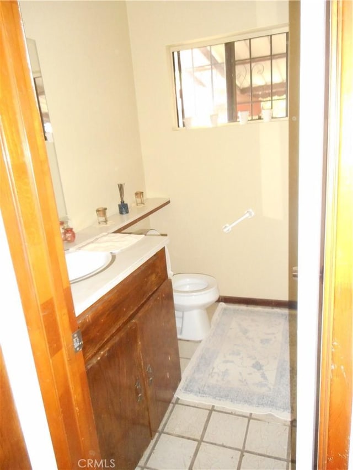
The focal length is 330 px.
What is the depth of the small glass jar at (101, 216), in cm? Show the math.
Endpoints: (100, 207), (102, 224)
Real size ≈ 11.1 cm
Size in pixels = sqrt((102 - 100)^2 + (224 - 207)^2) = 17 px
Depth = focal length * real size / size in pixels = 330 * 11.1 / 17 = 215.5 cm
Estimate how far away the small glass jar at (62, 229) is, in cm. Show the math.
Endpoints: (61, 220), (63, 241)
Real size ≈ 11.1 cm
Size in pixels = sqrt((63 - 61)^2 + (241 - 220)^2) = 21 px
Depth = focal length * real size / size in pixels = 330 * 11.1 / 21 = 174.4 cm
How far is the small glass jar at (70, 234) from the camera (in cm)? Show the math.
Endpoints: (69, 227), (69, 242)
Real size ≈ 8.3 cm
Size in pixels = 242 - 227 = 15 px
Depth = focal length * real size / size in pixels = 330 * 8.3 / 15 = 182.6 cm
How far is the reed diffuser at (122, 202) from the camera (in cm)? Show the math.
Endpoints: (119, 183), (124, 214)
Real size ≈ 22.5 cm
Size in pixels = sqrt((124 - 119)^2 + (214 - 183)^2) = 31 px
Depth = focal length * real size / size in pixels = 330 * 22.5 / 31 = 239.5 cm
